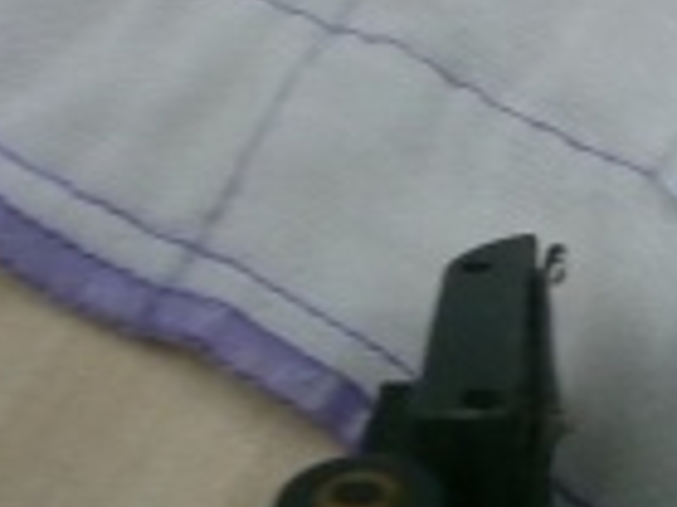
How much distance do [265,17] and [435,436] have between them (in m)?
0.082

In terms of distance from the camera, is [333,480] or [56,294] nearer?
[333,480]

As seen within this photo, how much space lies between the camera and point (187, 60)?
13.9cm

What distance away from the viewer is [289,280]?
4.85 inches

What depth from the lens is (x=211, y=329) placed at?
12.2 centimetres

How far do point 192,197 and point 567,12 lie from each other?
52mm

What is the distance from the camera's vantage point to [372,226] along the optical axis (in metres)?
0.124

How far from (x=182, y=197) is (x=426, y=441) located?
0.066 meters

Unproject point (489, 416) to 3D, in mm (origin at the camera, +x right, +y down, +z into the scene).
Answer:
(10, 11, 70)

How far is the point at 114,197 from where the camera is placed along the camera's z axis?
13.2cm

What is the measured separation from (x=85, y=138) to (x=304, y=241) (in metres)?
0.031

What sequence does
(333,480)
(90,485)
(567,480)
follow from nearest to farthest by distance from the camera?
(333,480) → (567,480) → (90,485)

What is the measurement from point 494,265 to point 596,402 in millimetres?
16

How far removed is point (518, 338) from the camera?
79 millimetres

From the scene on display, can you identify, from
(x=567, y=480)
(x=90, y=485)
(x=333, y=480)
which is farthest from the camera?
(x=90, y=485)

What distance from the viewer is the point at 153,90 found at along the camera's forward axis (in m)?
0.138

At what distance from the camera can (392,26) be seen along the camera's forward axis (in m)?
0.136

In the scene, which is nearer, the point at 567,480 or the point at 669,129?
the point at 567,480

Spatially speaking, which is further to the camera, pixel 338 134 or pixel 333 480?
pixel 338 134

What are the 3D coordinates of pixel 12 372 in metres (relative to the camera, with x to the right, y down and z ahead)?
(-0.034, 0.013, 0.124)

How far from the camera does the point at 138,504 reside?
0.115 meters

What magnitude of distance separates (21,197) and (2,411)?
0.086ft

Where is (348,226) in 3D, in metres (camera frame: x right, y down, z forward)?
(0.002, -0.003, 0.125)
